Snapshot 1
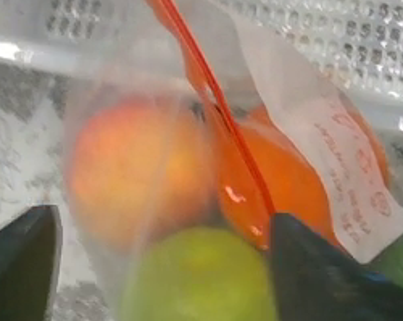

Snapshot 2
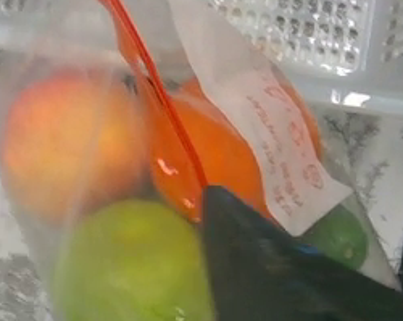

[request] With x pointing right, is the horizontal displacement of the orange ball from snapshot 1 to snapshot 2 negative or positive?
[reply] Negative
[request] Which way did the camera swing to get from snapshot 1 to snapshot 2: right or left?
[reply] Right
